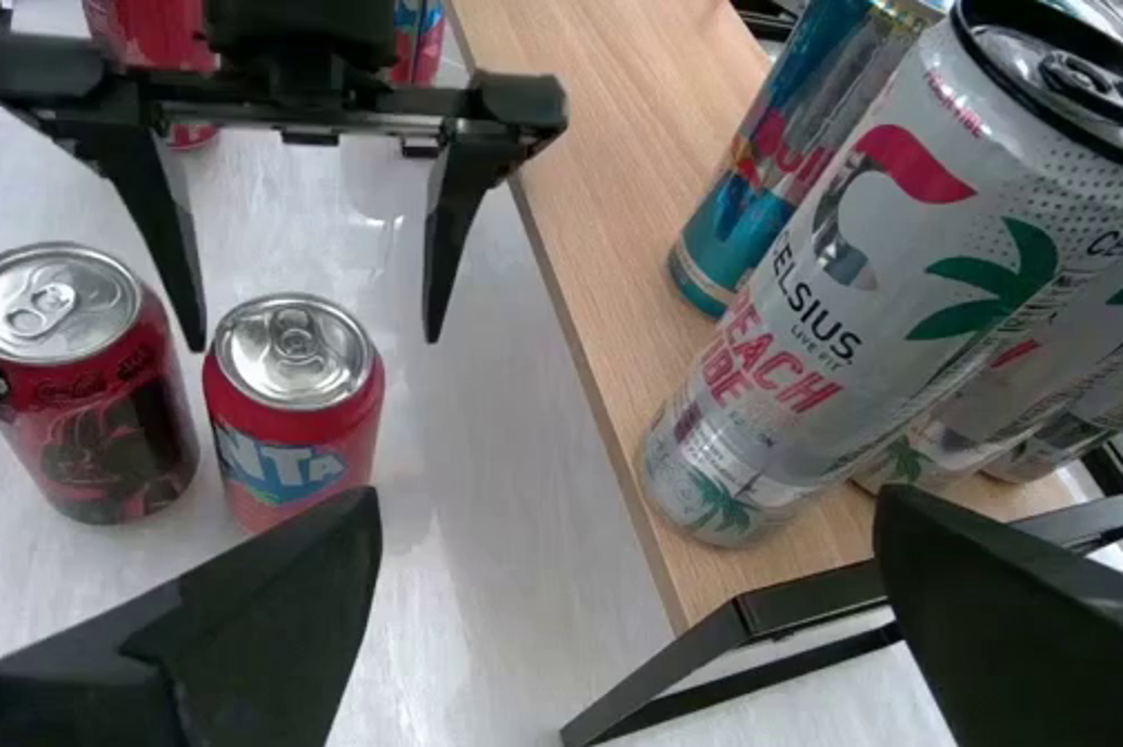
How long is the darker red can at (72, 383) in actual size? Answer: 12.3 cm
Can you estimate how wide the darker red can at (72, 383) actually is? Answer: 6.6 cm
